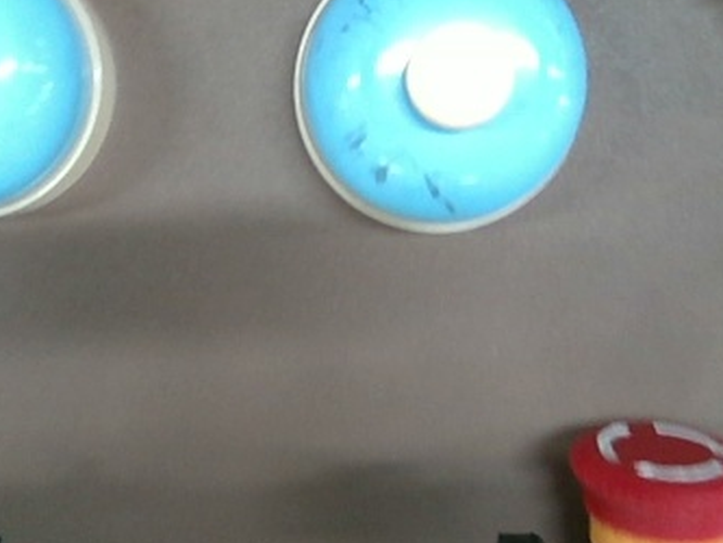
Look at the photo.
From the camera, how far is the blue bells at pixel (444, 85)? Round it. I'd estimate 16 centimetres.
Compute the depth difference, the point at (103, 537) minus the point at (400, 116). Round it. It's 4 centimetres deeper.
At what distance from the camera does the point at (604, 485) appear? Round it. Close to 18 centimetres.
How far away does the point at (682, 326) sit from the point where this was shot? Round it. 20 centimetres, roughly.
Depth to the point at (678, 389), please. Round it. Roughly 21 centimetres from the viewpoint.
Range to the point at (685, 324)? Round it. Roughly 20 centimetres from the viewpoint.
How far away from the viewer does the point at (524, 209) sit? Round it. It's roughly 20 centimetres from the lens.
